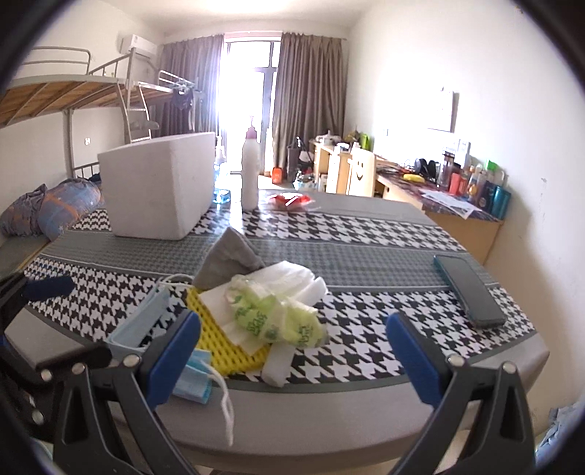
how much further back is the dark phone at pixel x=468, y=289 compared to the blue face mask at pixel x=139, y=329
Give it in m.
roughly 0.094 meters
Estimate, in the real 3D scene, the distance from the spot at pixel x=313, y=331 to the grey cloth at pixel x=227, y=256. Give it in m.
roughly 0.117 meters
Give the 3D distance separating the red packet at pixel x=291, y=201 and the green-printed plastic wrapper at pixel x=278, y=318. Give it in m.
roughly 0.329 meters
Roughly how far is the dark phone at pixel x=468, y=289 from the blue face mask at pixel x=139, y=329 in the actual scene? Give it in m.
roughly 0.401 meters
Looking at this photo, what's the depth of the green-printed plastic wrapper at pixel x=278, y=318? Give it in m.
roughly 0.156 meters
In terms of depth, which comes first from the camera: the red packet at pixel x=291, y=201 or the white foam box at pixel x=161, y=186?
the white foam box
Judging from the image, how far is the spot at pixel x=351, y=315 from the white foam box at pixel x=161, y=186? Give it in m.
roughly 0.307 meters
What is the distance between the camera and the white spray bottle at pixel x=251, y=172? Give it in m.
roughly 0.413 meters
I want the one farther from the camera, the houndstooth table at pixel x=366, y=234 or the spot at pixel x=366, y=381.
the houndstooth table at pixel x=366, y=234
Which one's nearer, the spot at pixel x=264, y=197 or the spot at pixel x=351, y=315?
the spot at pixel x=351, y=315
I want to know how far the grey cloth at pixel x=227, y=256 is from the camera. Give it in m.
roughly 0.223 meters
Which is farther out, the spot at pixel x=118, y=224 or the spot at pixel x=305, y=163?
the spot at pixel x=305, y=163
